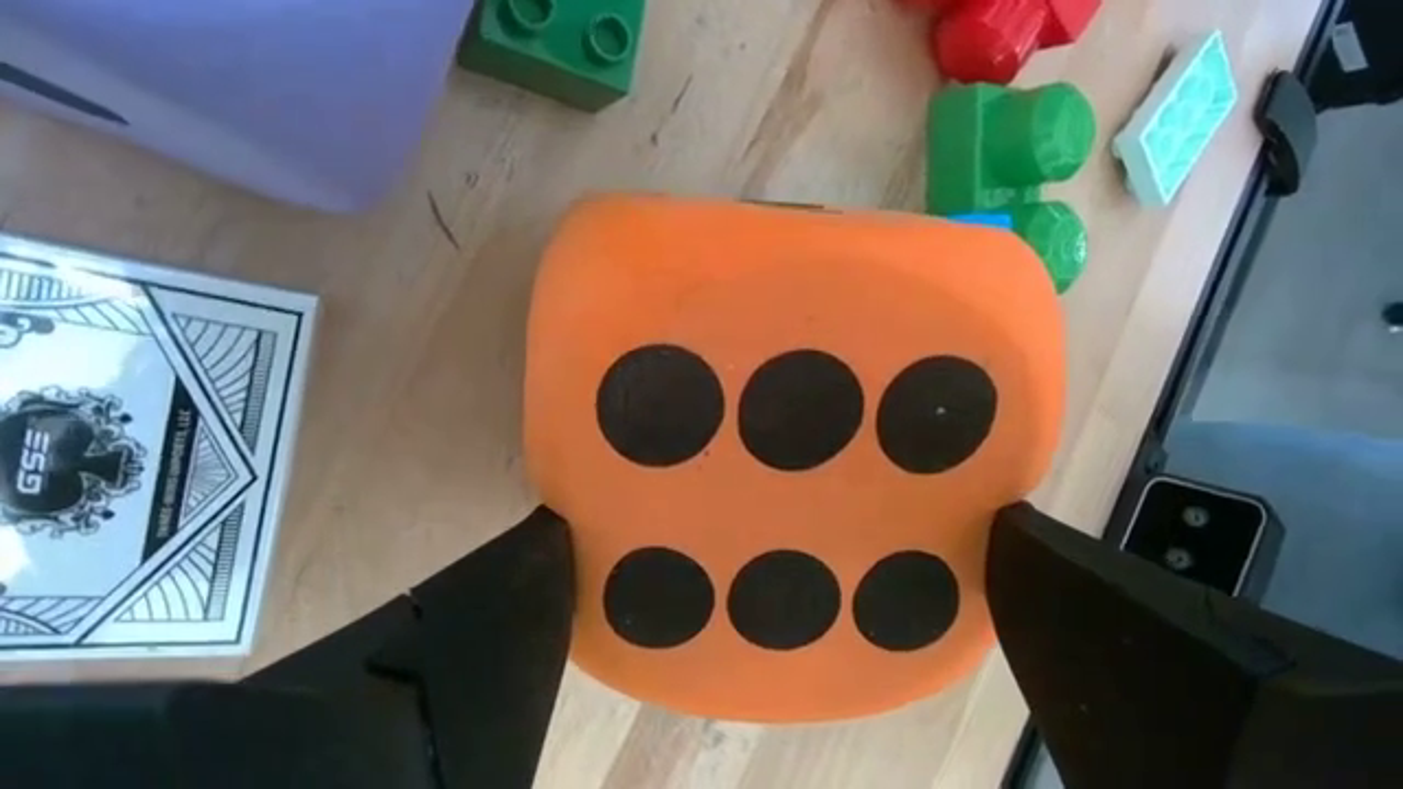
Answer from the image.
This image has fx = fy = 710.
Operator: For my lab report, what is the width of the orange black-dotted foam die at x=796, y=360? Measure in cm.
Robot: 7.1 cm.
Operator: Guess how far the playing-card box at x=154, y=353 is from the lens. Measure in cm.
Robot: 11.2 cm.
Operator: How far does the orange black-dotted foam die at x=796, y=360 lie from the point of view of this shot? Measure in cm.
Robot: 9.2 cm.
